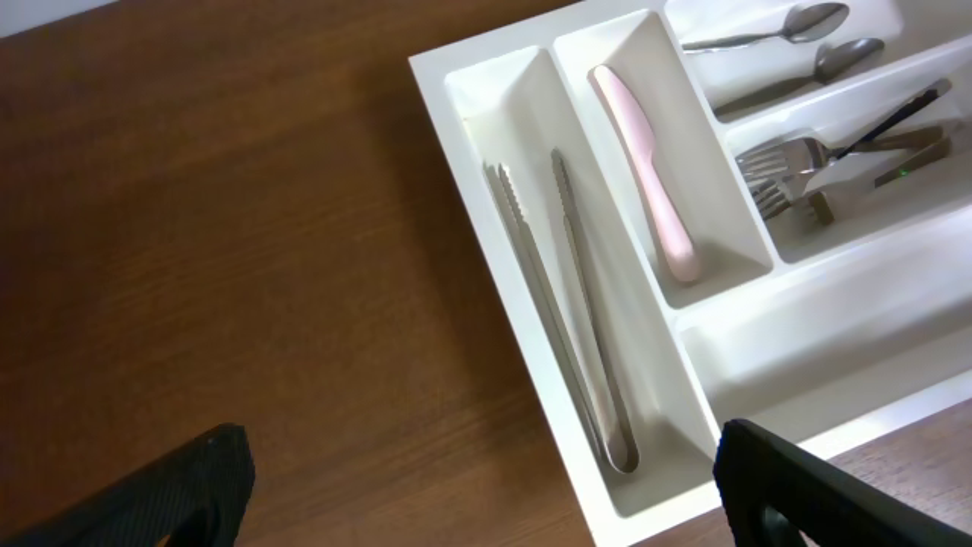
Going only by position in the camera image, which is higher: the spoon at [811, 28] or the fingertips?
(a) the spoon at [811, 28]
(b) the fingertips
a
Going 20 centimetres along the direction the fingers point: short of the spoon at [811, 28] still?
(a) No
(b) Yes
b
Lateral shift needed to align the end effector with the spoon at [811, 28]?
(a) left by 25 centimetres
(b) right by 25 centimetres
b
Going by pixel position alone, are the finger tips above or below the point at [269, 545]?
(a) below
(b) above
b
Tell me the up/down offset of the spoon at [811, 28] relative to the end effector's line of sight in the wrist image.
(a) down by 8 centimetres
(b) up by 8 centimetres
b
